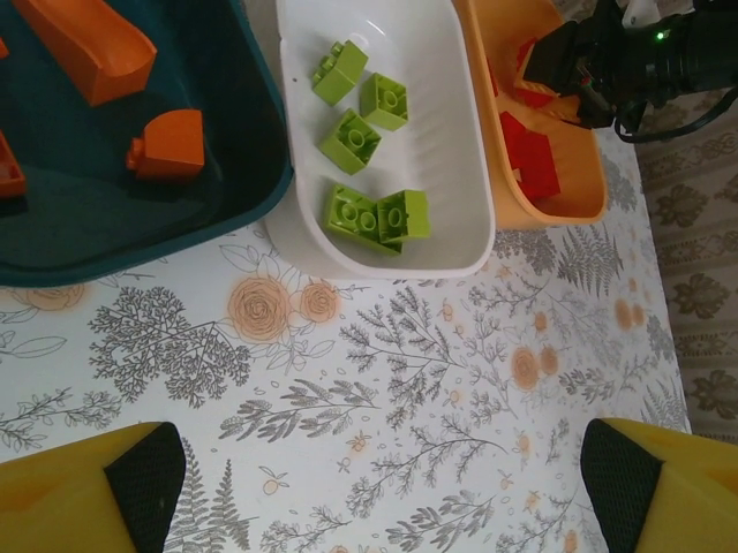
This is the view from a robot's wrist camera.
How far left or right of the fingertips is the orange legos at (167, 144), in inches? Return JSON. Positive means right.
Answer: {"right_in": -4.2}
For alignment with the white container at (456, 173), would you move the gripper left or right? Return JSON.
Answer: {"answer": "right"}
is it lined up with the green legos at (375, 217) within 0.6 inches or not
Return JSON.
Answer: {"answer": false}
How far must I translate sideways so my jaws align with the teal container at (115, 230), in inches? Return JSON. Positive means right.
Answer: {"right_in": -5.4}
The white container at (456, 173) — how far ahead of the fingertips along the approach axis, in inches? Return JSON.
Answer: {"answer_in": 11.0}
